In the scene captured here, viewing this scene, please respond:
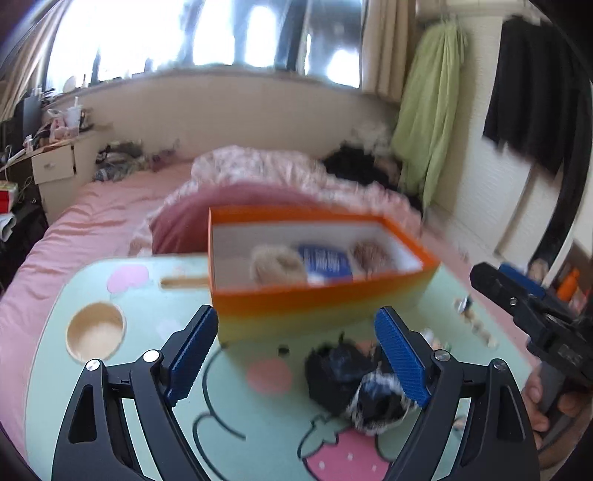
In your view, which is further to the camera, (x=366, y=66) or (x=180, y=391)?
(x=366, y=66)

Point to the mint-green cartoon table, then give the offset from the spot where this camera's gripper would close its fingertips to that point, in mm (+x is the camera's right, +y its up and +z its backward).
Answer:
(259, 436), offset (-25, -97, 12)

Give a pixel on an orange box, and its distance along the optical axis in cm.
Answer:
[322,296], 17.4 cm

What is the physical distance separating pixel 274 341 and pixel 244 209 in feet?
0.47

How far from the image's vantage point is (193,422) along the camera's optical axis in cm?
11.6

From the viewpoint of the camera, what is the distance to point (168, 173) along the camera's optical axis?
102.3 cm

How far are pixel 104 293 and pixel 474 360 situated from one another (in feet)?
1.42

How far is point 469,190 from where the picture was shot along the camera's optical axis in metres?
0.83

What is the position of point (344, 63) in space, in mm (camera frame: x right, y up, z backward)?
(314, 1188, -1082)

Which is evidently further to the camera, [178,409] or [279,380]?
[279,380]

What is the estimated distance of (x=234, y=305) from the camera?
153 millimetres

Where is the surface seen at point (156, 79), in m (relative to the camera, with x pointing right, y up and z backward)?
(-0.783, 0.955, -0.840)

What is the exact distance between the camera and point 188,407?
0.411 ft

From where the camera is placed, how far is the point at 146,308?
191mm

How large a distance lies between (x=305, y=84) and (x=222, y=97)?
47.3cm

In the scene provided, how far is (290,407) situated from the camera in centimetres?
14.3

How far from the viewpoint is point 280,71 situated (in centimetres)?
100.5

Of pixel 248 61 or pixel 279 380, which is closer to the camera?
pixel 279 380

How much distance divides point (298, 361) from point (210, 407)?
0.278 feet

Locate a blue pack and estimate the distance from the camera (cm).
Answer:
[326,261], 26.6 cm
